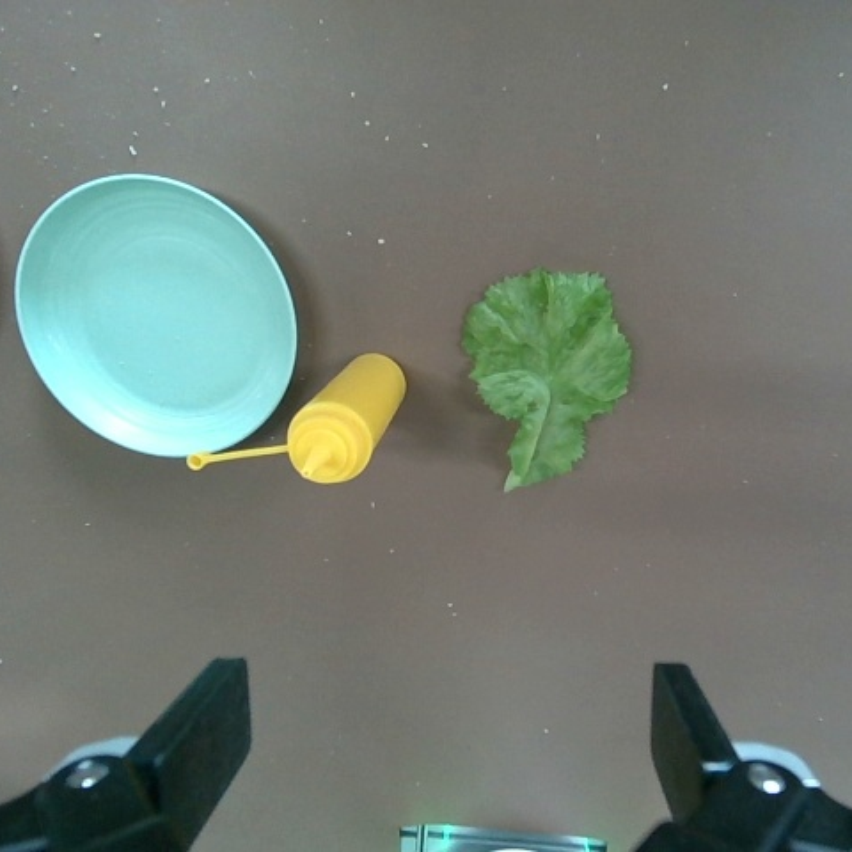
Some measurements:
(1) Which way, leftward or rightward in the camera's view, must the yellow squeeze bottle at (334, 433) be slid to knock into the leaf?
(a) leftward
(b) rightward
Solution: b
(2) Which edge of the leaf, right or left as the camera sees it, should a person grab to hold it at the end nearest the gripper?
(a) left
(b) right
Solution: a
